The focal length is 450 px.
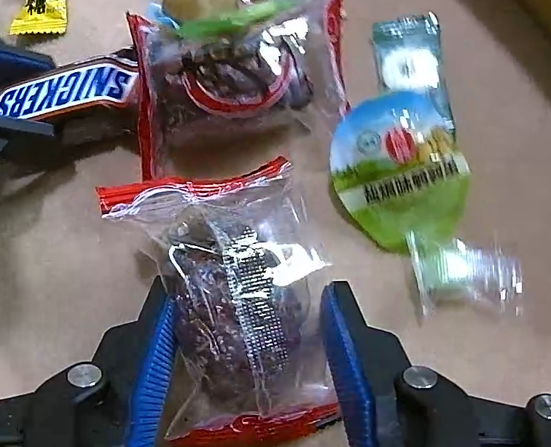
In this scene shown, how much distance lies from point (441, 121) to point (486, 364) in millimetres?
78

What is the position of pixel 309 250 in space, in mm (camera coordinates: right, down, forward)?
(9, 8, 125)

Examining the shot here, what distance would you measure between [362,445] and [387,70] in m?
0.118

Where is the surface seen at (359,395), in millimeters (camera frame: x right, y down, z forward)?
(16, 33, 80)

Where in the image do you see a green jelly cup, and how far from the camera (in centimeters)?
[401,161], 12.6 centimeters

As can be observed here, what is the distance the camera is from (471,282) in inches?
5.21

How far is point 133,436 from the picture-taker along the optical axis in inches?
2.75

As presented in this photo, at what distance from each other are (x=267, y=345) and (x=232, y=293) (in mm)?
16

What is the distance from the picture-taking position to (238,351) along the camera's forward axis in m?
0.110

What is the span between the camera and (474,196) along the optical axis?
0.137 m

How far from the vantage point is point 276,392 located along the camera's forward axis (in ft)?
0.369

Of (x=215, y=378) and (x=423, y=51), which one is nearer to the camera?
(x=215, y=378)

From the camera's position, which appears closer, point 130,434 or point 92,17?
point 130,434

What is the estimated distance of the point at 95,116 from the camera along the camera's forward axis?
142mm

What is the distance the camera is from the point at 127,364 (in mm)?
84

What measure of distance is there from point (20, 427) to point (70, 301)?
87mm

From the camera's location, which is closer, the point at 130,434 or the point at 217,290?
the point at 130,434

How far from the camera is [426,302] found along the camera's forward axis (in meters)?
0.134
